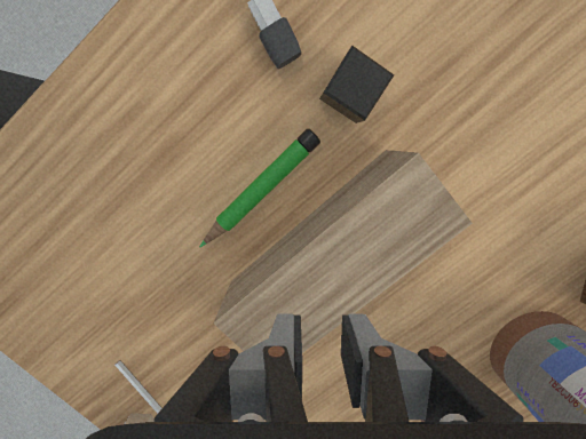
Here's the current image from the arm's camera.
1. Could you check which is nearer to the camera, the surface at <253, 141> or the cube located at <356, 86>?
The cube located at <356, 86>
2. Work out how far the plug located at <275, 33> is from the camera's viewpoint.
Approximately 0.158 meters
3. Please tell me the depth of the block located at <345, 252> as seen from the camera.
Approximately 0.148 meters
